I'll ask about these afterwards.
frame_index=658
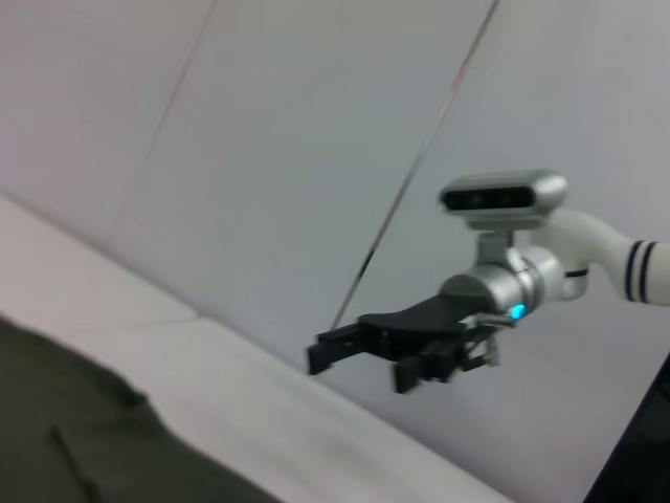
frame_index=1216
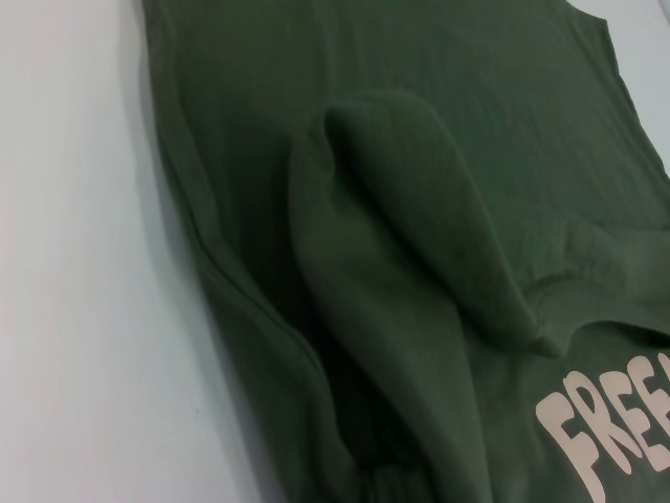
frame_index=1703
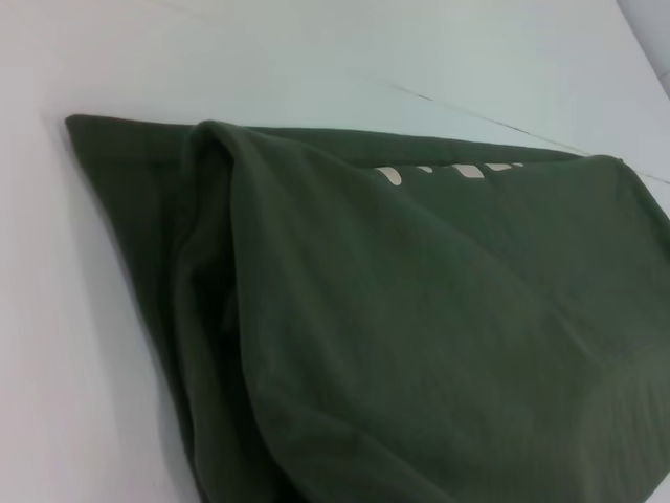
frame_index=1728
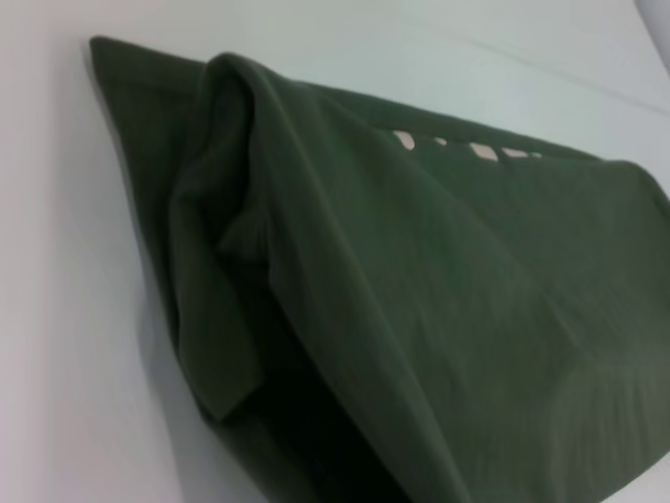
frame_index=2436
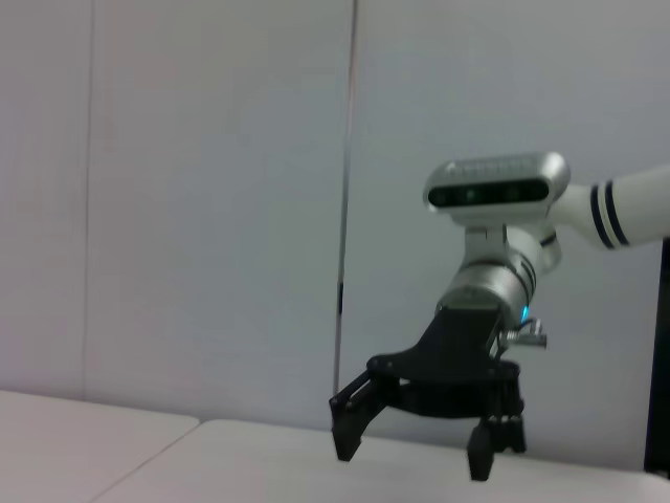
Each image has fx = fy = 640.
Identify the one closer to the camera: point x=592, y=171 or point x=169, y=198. Point x=592, y=171
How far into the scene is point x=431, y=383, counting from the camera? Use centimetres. 38.8 cm
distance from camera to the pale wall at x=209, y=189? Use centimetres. 87.1 cm
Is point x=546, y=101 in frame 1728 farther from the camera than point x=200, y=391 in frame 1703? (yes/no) Yes
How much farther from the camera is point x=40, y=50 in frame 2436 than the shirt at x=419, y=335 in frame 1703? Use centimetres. 61.3 cm
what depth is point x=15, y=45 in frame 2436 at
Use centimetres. 92.0 cm
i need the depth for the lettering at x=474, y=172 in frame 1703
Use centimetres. 42.4 cm
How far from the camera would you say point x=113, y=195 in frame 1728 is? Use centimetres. 24.1 cm
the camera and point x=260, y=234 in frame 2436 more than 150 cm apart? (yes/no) No
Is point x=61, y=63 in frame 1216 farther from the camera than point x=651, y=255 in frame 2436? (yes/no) No
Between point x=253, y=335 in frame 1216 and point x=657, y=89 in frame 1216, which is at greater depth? Point x=657, y=89 in frame 1216
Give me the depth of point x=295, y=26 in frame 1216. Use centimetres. 28.8 cm
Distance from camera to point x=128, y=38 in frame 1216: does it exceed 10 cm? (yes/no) Yes
